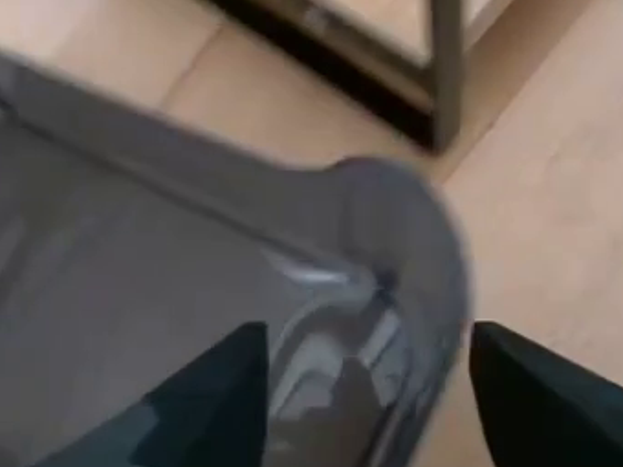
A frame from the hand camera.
Question: What is the depth value of point (257,103)?
Answer: Roughly 18.7 centimetres.

Question: Can you tell how far point (535,293) is from the camera?
Answer: Roughly 15.3 centimetres.

Question: At what distance from the camera does point (339,206) appear?
Answer: Roughly 17.1 centimetres.

Question: Quick one: depth of point (19,453)?
Answer: Roughly 17.0 centimetres.

